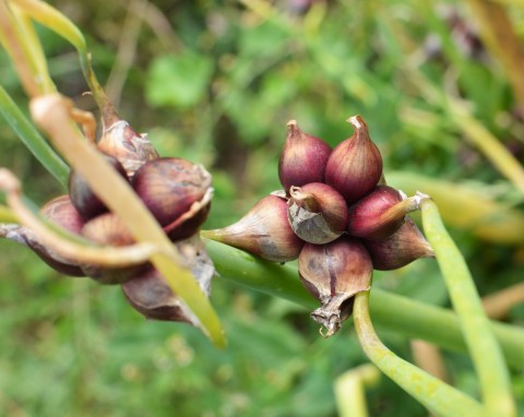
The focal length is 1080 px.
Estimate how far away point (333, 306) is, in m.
0.229
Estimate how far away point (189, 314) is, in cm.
21.3
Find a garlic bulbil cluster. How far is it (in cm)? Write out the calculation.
Location: (331, 221)
Endpoints: (287, 124), (366, 288)
Apparent span = √((366 − 287)² + (288 − 124)²) = 182 px
Real span ≈ 4.0 cm
Distance from the camera = focal length × real span ÷ apparent span = 1080 × 4.0 ÷ 182 = 23.7 cm
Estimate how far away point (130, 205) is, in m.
0.194
